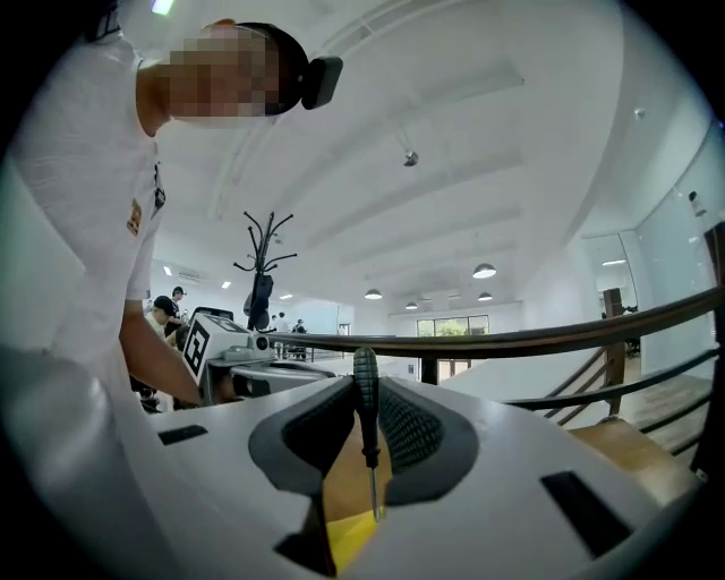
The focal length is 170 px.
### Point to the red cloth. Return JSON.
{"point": null}

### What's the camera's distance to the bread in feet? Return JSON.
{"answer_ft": null}

### At which pixel can you see the small screwdriver, and how far away, in feet? Return JSON.
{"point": [365, 391], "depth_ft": 0.3}

### Not the pixel distance, the real one: how far is the point at (322,181) from the point at (517,283) in feet? Return JSON.
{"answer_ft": 23.7}

### How far from the camera would you say the point at (484,197) is in feet? Return JSON.
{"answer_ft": 10.2}

